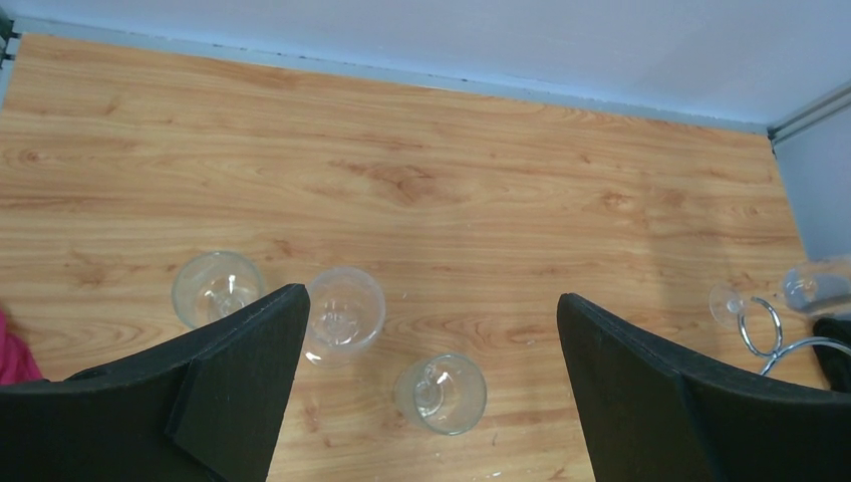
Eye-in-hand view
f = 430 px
Q1. side-to-side offset of the pink cloth seen at x=19, y=362 from fingertips
A1. Best guess: 14.4 inches to the left.

Q2. If we only count the gripper's forward direction, how far is the pink cloth seen at x=19, y=362 from the fingertips?
A2. Around 3.0 inches forward.

